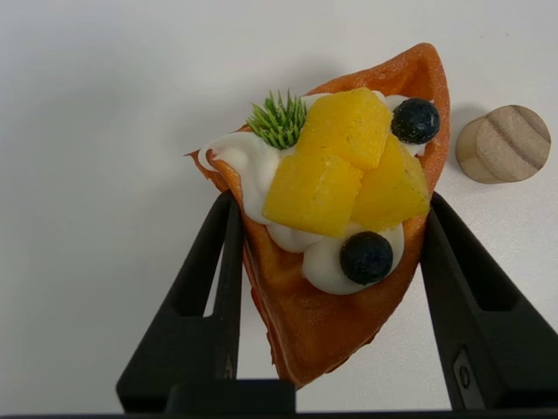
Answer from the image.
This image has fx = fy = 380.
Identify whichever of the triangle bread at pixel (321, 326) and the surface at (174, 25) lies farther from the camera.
the surface at (174, 25)

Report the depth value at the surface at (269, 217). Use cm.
10.7 centimeters

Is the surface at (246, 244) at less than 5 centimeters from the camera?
no

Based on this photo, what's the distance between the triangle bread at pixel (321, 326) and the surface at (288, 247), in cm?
2.6 centimeters

